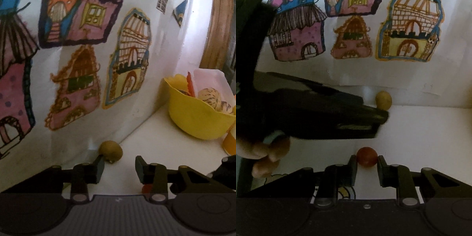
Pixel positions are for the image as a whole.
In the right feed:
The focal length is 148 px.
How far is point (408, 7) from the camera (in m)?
0.123
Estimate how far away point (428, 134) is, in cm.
21.7
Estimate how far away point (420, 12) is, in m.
0.128
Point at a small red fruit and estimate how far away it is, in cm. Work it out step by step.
Location: (367, 156)
Edge pixels: (367, 146), (367, 168)
Size in pixels = 168 - 146 = 22 px
Actual size ≈ 2.1 cm
Depth = focal length · actual size / size in pixels = 148 · 2.1 / 22 = 14.1 cm
